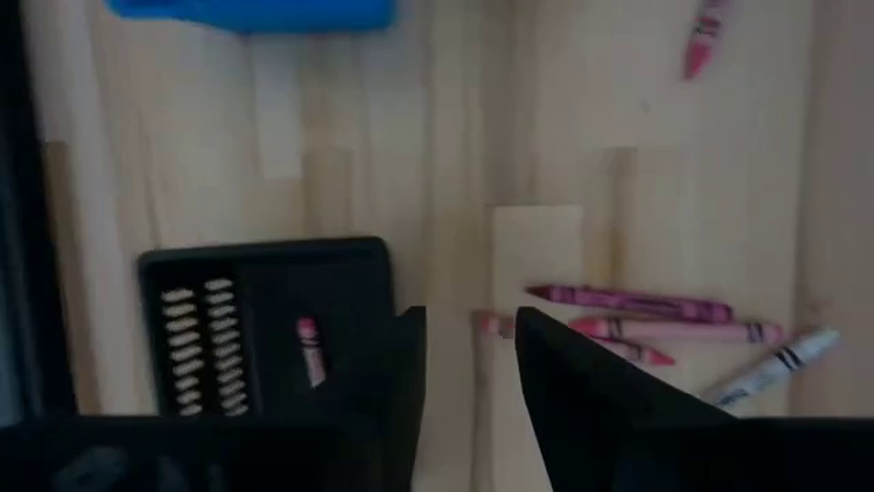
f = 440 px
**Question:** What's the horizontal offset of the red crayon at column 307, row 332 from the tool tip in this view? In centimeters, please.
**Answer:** Left by 7.8 centimeters.

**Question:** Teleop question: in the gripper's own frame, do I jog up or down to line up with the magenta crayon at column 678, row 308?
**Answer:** Down.

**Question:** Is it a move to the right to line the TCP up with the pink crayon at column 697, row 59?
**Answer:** Yes.

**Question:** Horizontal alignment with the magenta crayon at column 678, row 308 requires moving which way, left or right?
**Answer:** Right.

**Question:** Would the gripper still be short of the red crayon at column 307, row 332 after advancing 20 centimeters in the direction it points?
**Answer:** No.

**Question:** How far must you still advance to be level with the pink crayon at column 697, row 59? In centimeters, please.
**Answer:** 10.8 centimeters.

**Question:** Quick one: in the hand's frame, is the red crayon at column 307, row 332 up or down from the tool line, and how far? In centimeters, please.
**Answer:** Down by 6.1 centimeters.

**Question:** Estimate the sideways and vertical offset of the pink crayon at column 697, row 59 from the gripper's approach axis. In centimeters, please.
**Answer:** Right by 10.0 centimeters, then up by 6.8 centimeters.

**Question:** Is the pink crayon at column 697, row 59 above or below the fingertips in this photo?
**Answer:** Above.

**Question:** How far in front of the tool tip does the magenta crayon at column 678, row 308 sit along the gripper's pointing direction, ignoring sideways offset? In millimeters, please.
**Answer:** 84 millimeters.

